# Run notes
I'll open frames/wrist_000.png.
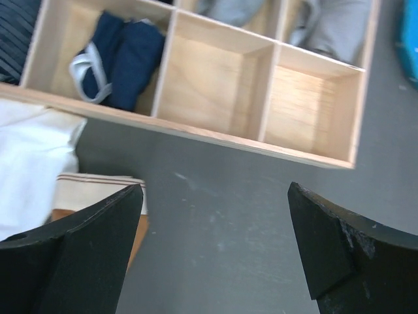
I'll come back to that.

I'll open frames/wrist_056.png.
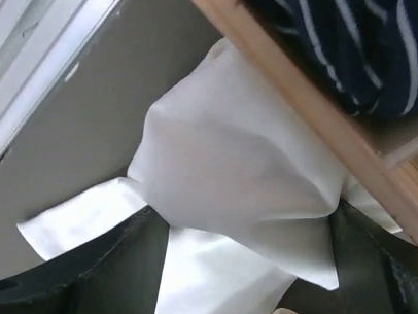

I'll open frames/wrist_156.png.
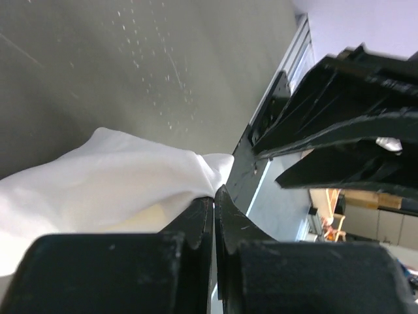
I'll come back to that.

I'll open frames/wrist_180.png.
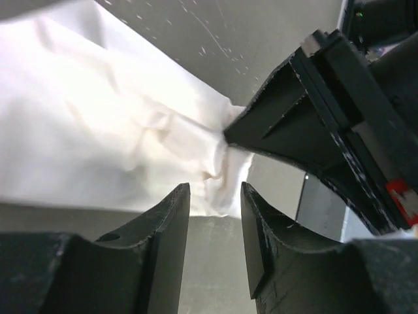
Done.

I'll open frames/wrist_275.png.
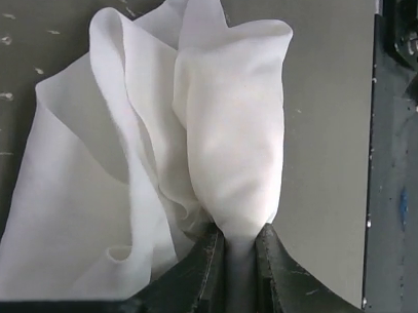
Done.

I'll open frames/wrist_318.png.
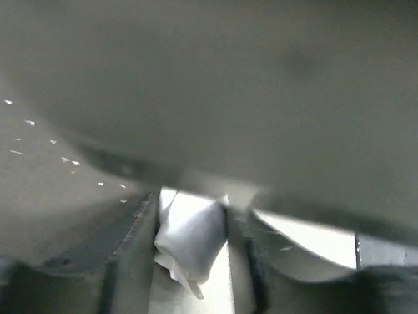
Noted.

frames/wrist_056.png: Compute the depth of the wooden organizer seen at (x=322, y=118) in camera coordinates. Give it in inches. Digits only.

3.5

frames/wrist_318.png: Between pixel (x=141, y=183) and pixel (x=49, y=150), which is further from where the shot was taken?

pixel (x=141, y=183)

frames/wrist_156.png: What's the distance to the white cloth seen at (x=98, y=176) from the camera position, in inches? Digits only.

6.0

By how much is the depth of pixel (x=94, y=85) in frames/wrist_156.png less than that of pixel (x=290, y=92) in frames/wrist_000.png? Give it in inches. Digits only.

3.7

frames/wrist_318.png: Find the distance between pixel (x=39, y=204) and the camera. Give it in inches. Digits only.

4.8

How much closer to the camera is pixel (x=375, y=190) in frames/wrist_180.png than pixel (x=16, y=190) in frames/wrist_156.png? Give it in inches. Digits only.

2.1

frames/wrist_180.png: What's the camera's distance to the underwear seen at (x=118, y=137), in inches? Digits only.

5.9

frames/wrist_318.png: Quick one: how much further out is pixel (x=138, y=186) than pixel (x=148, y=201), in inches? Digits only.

1.4

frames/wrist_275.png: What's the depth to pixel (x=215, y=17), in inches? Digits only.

6.1

